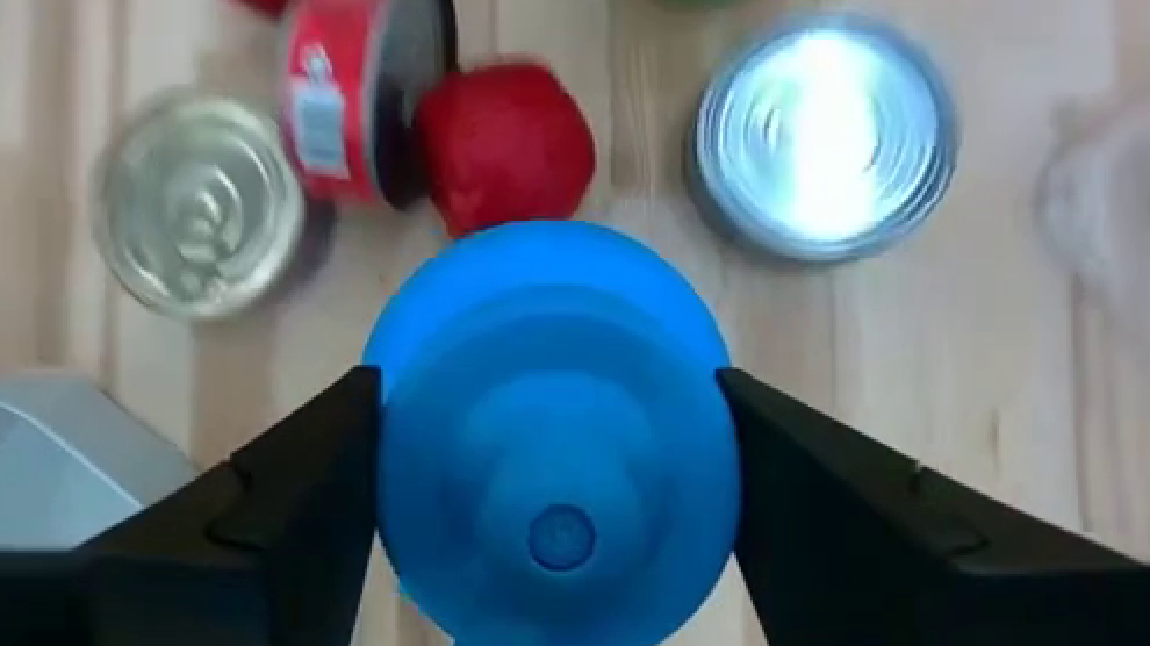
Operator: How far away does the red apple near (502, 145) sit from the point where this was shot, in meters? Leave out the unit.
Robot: 0.237
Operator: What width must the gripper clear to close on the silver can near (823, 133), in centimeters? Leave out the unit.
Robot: 8.3
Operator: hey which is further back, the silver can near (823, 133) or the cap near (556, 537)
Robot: silver can
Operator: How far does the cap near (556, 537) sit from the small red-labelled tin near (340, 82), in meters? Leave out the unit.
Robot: 0.174
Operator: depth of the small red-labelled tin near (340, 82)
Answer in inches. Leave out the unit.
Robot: 8.9
